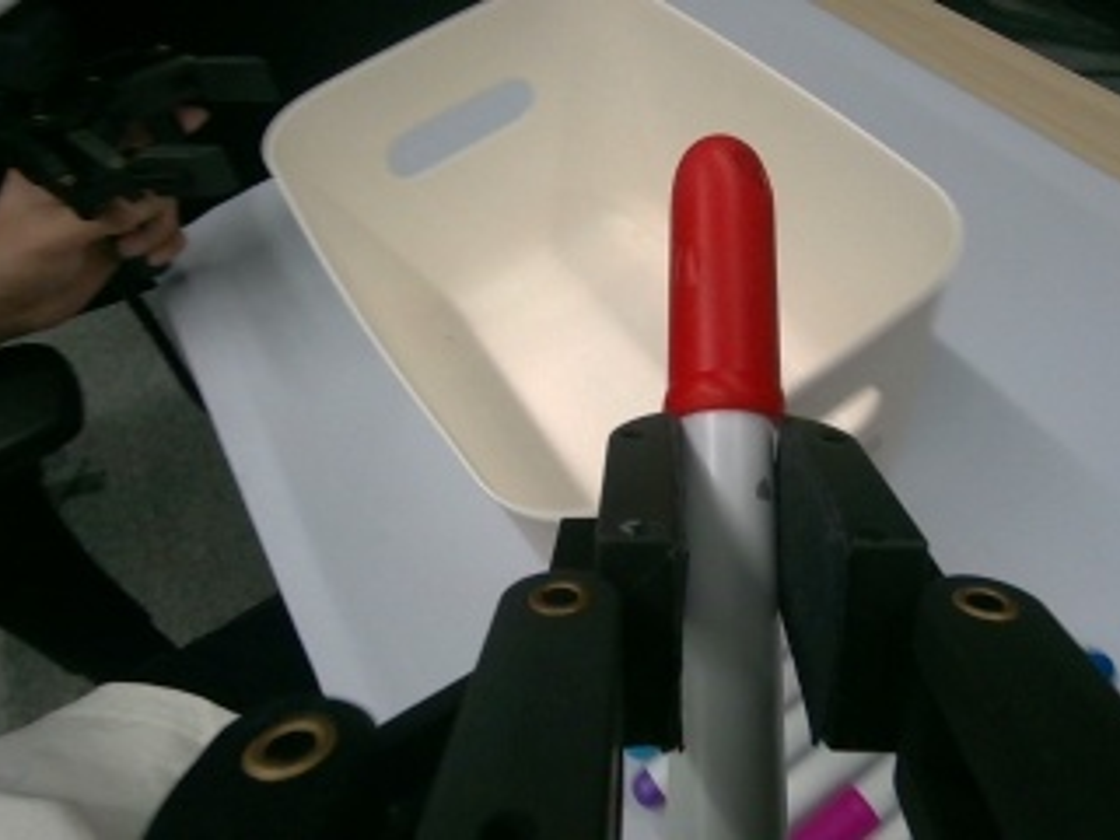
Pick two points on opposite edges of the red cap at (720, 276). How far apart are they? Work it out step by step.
Physical size ~ 1.7 cm
Edges: (673, 276), (775, 276)
Size in the image = 775 - 673 = 102 px
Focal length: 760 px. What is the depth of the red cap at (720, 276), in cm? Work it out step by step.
Depth = focal length * physical size / size in the image = 760 * 1.7 / 102 = 12.7 cm
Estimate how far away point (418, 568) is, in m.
0.370
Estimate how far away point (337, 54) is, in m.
0.578
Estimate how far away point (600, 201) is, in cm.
45.2
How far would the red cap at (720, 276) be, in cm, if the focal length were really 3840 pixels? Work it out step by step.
Depth = focal length * physical size / size in the image = 3840 * 1.7 / 102 = 64.0 cm
